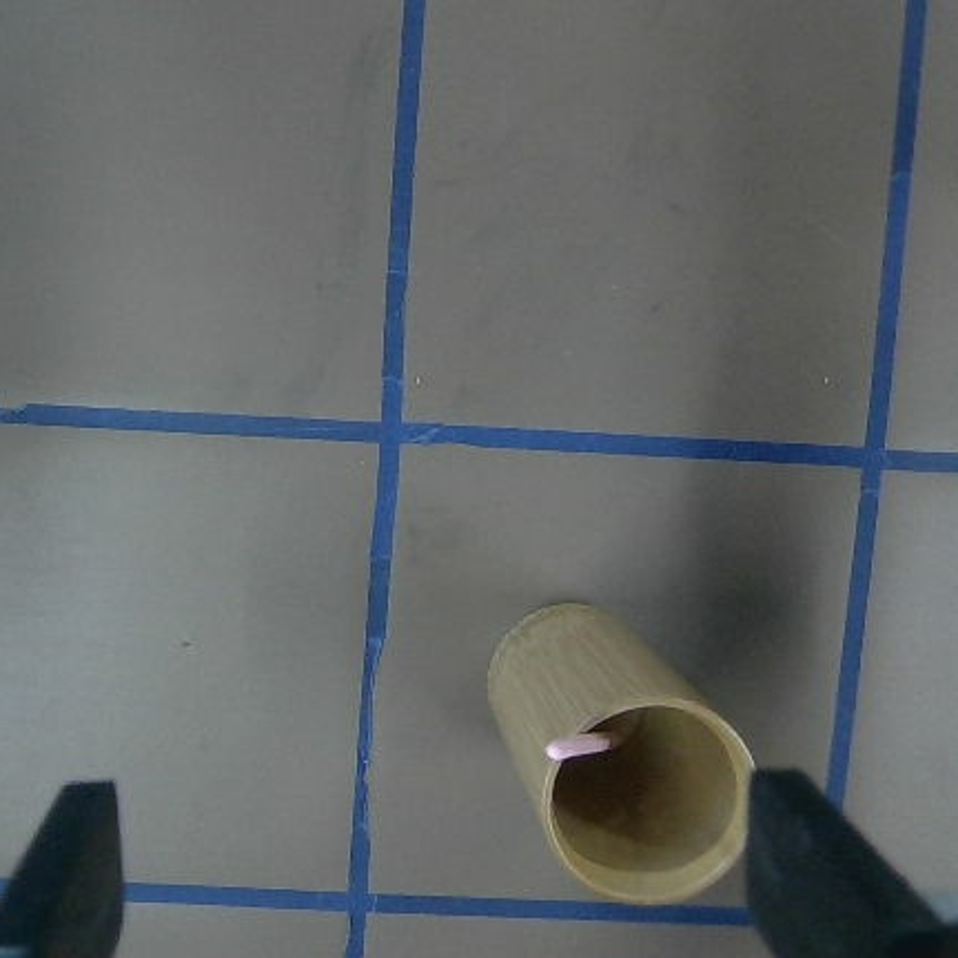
To face the cylinder at pixel column 644, row 819 head-on, the arm should shift in its camera frame down.
From the viewpoint of this photo, the cylinder at pixel column 644, row 819 is 0.444 m away.
For the fingers to line up with the cylinder at pixel column 644, row 819, the hand should shift 0.114 m to the right.
